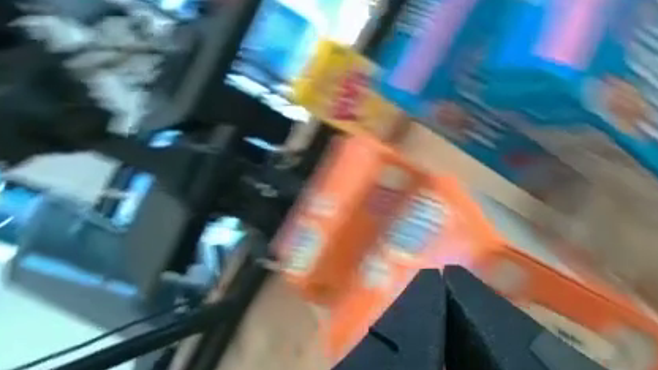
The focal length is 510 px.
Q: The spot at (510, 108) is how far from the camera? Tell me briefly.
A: Estimated at 16.4 centimeters.
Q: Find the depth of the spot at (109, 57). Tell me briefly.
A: Somewhere near 38.5 centimeters.
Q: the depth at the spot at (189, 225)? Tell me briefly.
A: 100.8 centimeters, roughly.
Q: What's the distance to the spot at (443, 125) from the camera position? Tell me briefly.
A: Somewhere near 22.0 centimeters.
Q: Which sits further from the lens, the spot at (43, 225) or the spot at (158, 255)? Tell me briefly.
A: Looks like the spot at (43, 225).
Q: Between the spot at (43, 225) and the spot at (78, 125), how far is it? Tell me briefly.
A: approx 169.3 centimeters
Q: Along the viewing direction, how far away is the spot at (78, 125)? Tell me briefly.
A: Somewhere near 36.8 centimeters.
